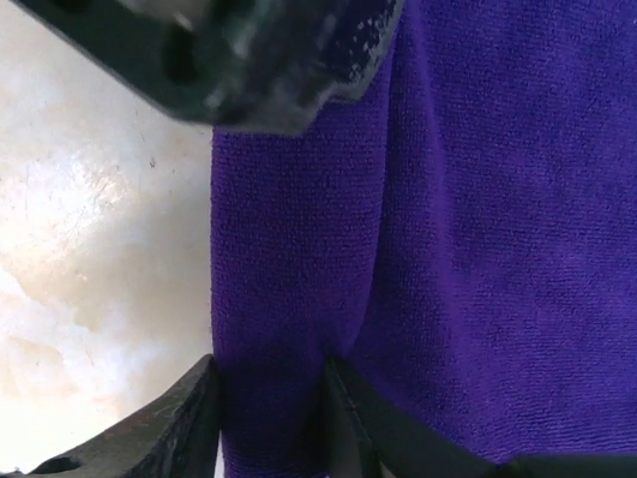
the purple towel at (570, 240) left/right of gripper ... right
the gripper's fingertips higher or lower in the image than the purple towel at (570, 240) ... lower
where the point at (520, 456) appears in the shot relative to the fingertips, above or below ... below
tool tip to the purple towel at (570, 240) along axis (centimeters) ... 2.6
